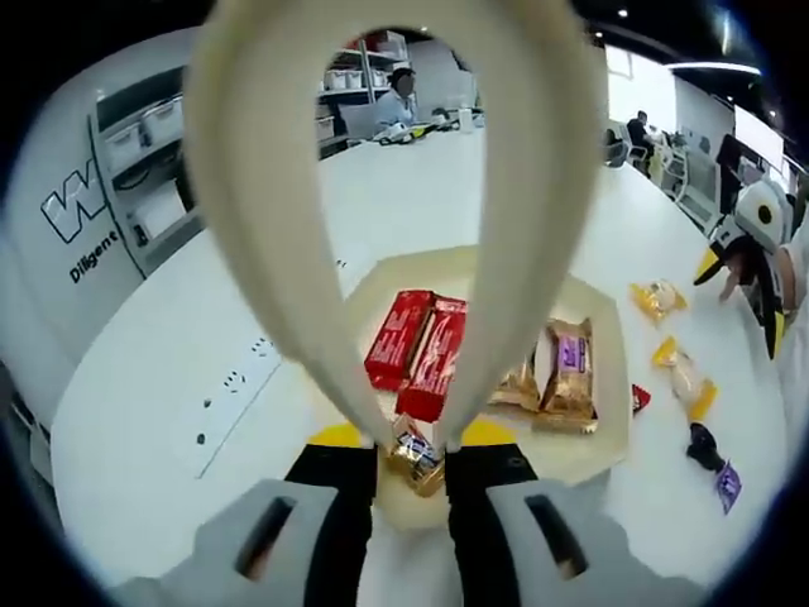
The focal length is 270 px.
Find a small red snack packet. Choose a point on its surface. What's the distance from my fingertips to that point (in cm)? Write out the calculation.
Where the fingertips would meet: at (404, 406), depth ≈ 12.4 cm
Small red snack packet: at (392, 354), depth ≈ 16.4 cm
Forward = object depth − fingertip depth = 16.4 − 12.4 = 4.0 cm
Right of the fingertips ≈ -0.8 cm
Down from the fingertips ≈ -1.9 cm
Total distance = √(forward² + right² + down²) = √(4.0² + (-0.8)² + (-1.9)²) = 4.5 cm
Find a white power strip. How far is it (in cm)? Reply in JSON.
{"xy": [209, 420], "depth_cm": 15.4}
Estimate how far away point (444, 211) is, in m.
0.358
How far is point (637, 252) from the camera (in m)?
0.240
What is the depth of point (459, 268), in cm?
22.9
